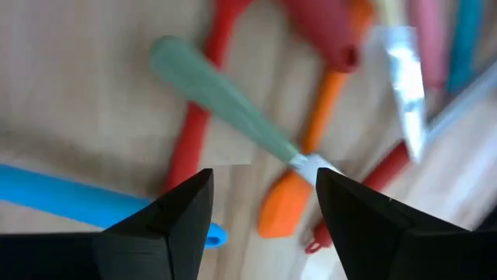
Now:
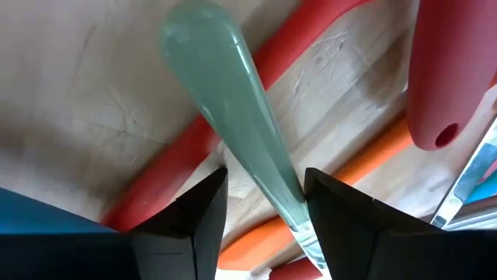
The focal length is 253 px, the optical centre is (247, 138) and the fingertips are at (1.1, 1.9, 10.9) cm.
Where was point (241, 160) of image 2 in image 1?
[239, 127]
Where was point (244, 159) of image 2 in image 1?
[240, 127]
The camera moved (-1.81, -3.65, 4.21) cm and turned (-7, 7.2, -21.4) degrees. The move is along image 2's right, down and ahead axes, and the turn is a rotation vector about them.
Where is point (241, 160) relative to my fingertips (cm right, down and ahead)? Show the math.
Same point in image 1: (239, 127)
Lens distortion: small
With the camera's turn undone = (239, 127) rotated by (7, -7.2, 21.4) degrees = (218, 88)
Parallax in y = 88 − 160 = -72 px
Pixels from centre = 88 − 138 = -50 px
Depth = (focal length × move down − pixels from centre × move ahead) ÷ parallax = (253 × (-3.65) − (-50) × 4.21) ÷ (-72) = (-923.45 − (-210.5)) ÷ (-72) = -712.95 ÷ (-72) = 9.9 cm
Right of the camera = (x − centre x) × depth ÷ focal length = (241 − 247) × 9.9 ÷ 253 = -0.2 cm
Down from the camera = (y − centre y) × depth ÷ focal length = (160 − 138) × 9.9 ÷ 253 = 0.9 cm
From the fingertips = (right, down, depth) − fingertips = (-0.2, 0.9, 9.9) − (1.1, 1.9, 10.9) = (-1.3, -1.0, -1.0) cm
Would closing now pinch that exact spot? maybe
